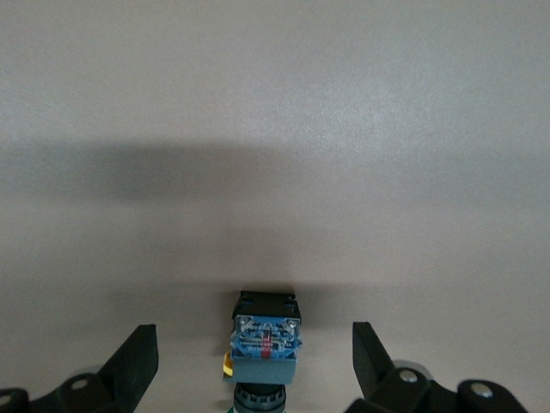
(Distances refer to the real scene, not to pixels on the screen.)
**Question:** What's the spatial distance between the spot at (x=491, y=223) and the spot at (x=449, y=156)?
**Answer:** I'd say 5 cm.

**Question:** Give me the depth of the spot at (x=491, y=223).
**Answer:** That's 18 cm.

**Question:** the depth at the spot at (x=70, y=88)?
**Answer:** I'd say 17 cm.

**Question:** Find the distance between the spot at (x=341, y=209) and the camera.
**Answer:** Estimated at 18 cm.

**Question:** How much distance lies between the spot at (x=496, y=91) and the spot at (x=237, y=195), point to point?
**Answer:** ~14 cm

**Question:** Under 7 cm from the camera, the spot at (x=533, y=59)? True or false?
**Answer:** false

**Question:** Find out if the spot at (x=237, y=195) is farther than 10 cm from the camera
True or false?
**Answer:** true

